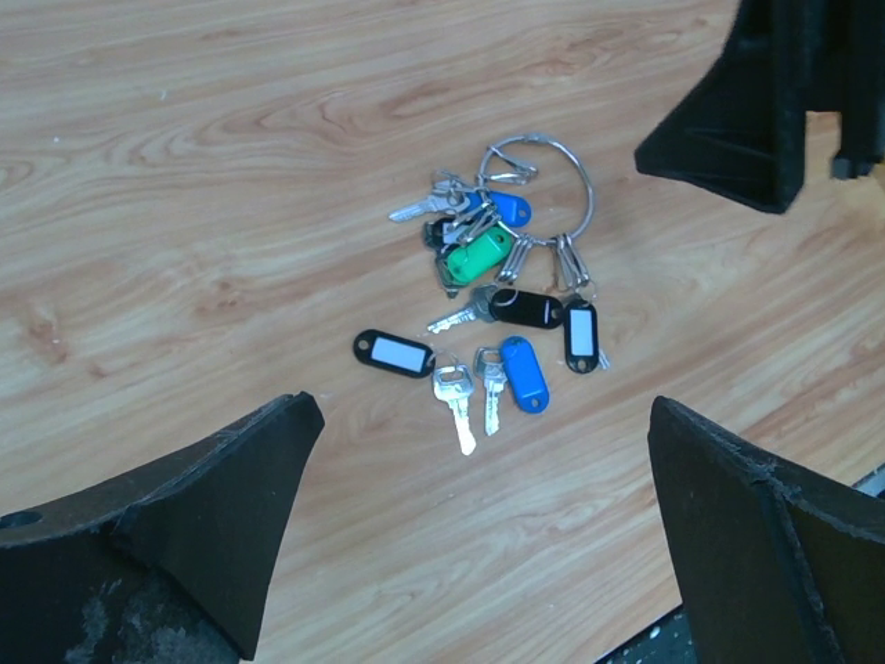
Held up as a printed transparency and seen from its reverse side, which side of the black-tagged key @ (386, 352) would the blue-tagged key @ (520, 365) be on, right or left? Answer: left
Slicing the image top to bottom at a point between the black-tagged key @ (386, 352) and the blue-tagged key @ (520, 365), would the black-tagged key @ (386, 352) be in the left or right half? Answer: left
